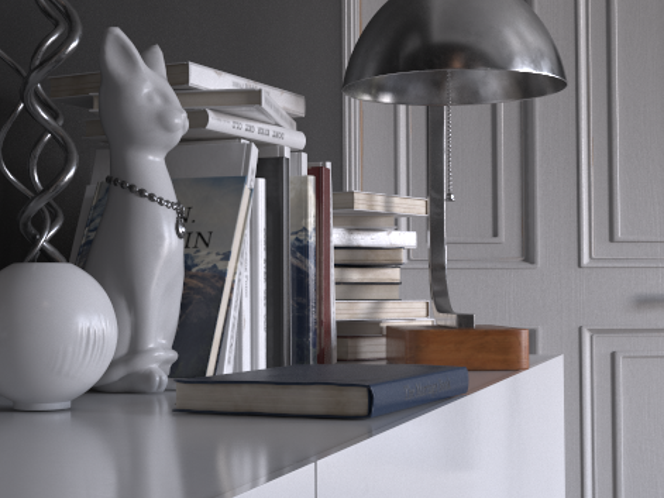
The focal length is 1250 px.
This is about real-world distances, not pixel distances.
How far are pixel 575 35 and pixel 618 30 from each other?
12cm

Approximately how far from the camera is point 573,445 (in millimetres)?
3391

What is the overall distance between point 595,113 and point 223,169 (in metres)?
2.08

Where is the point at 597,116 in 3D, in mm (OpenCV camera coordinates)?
(721, -361, 3444)

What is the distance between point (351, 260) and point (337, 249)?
30 millimetres

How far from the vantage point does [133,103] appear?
133 centimetres

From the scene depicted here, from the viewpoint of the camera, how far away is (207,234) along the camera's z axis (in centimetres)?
145

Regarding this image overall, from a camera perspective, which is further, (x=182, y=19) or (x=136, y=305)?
(x=182, y=19)

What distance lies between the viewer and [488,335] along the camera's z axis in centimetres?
172

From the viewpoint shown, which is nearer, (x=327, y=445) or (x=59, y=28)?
(x=327, y=445)

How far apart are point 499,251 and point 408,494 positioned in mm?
2462

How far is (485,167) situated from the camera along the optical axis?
3.45 m

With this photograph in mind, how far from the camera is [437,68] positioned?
169 cm

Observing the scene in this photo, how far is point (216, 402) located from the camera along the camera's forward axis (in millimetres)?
1091

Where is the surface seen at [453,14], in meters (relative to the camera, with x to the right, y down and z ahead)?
(0.16, -0.32, 1.71)

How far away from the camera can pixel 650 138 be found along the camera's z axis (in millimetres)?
3439

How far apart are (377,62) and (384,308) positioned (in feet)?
1.50

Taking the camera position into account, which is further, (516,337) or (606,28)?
(606,28)

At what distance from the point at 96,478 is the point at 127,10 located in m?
1.45

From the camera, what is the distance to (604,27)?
345 centimetres

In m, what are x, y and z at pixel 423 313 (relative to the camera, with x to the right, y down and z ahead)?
(0.15, 0.11, 2.09)

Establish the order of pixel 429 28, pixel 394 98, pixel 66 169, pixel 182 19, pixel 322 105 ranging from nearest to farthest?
pixel 66 169 → pixel 429 28 → pixel 394 98 → pixel 182 19 → pixel 322 105

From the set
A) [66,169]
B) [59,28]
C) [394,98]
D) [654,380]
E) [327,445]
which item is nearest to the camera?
[327,445]
